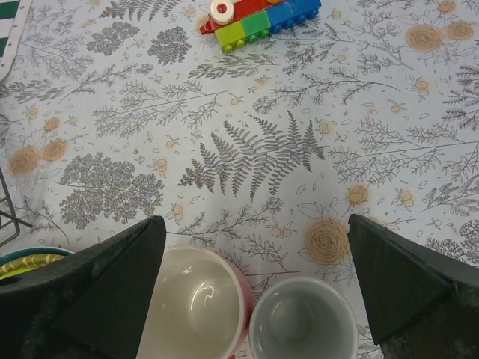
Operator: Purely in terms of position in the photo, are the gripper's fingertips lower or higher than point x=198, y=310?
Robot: higher
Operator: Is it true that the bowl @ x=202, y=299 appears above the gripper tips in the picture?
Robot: no
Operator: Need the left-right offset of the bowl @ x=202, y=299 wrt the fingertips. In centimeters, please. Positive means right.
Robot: -5.1
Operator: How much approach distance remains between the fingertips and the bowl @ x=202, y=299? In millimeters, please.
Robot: 28
